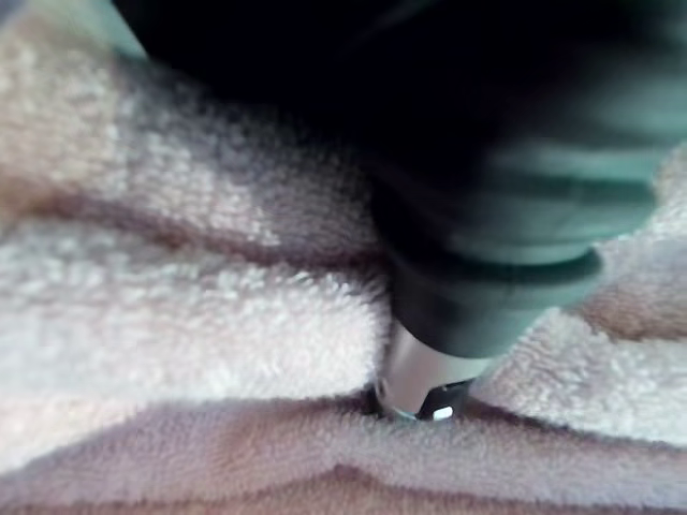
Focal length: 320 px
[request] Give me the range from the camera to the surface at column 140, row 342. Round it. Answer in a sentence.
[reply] In camera coordinates, the surface at column 140, row 342 has a depth of 3 in.
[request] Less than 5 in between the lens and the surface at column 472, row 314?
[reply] Yes.
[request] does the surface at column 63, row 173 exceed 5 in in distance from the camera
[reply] No.
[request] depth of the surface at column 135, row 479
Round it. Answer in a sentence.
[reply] Seen from the camera, the surface at column 135, row 479 lies at a depth of 3 in.
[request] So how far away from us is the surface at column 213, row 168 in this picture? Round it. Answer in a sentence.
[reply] Seen from the camera, the surface at column 213, row 168 lies at a depth of 3 in.
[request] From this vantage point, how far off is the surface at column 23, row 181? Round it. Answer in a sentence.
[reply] Seen from the camera, the surface at column 23, row 181 lies at a depth of 3 in.
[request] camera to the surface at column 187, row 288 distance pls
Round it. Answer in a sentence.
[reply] The range from the camera to the surface at column 187, row 288 is 3 in.
